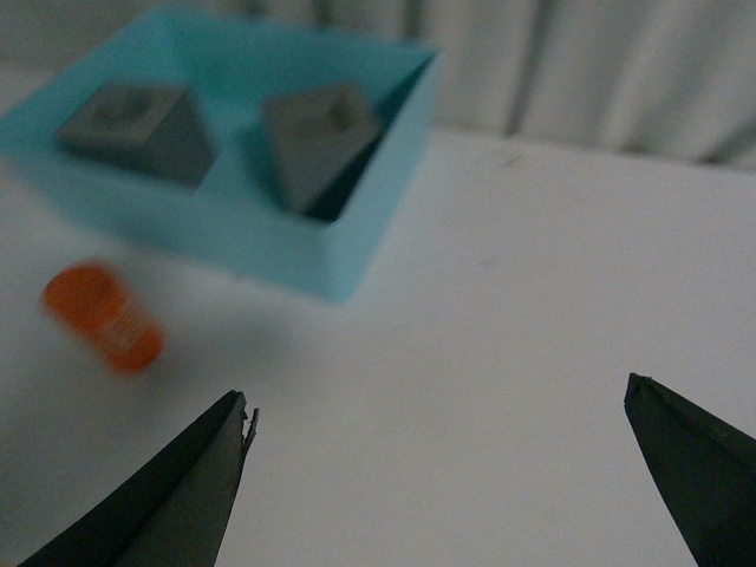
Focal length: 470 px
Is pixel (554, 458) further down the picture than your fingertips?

Yes.

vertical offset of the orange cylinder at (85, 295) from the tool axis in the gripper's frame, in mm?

91 millimeters down.

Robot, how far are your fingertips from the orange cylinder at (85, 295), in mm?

296 millimeters.

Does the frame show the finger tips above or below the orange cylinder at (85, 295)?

Below.

